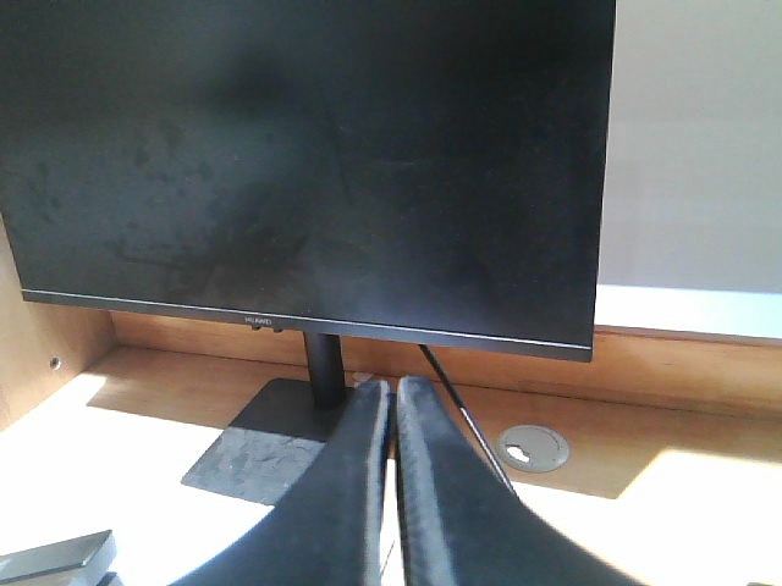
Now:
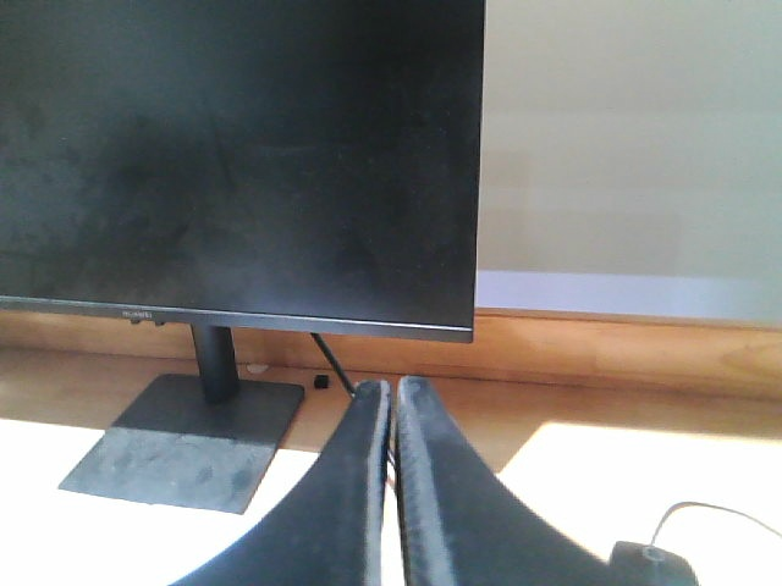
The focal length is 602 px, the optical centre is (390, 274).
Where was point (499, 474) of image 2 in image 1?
[614, 501]
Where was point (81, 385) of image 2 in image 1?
[201, 385]
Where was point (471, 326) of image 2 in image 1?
[589, 344]
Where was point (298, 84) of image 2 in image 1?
[418, 99]
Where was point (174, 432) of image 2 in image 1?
[286, 435]
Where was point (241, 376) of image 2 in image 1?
[347, 384]
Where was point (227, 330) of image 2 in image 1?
[337, 338]
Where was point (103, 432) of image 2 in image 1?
[221, 432]
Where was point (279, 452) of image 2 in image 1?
hidden
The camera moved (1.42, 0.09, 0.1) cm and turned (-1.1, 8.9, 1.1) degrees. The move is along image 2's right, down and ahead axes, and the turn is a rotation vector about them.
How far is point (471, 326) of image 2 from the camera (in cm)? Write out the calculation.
Match in image 1: (589, 344)
Lens distortion: small
With the camera's turn undone = (589, 344) rotated by (1.1, -8.9, -1.1) degrees = (490, 327)
Shift in x = 490 − 471 = 19 px
Pixels from centre = 490 − 390 = 100 px
Depth = (focal length × move right − pixels from centre × move ahead) / shift = (602 × 1.42 − 100 × 0.1) / 19 = (854.84 − 10) / 19 = 844.84 / 19 = 44.5 cm
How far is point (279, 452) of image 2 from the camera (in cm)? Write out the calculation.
Match in image 1: hidden, so can't triangulate
Estimated depth ≈ 57.2 cm
